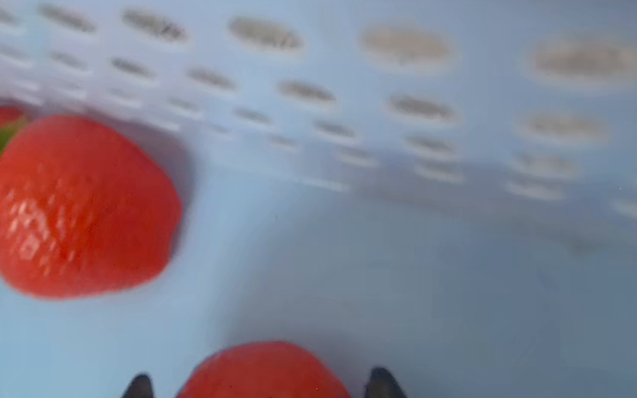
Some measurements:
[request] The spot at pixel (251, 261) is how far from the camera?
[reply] roughly 0.119 meters
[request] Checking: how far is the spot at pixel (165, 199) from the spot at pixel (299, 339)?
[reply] roughly 0.041 meters
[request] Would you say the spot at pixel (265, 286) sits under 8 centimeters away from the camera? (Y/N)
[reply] N
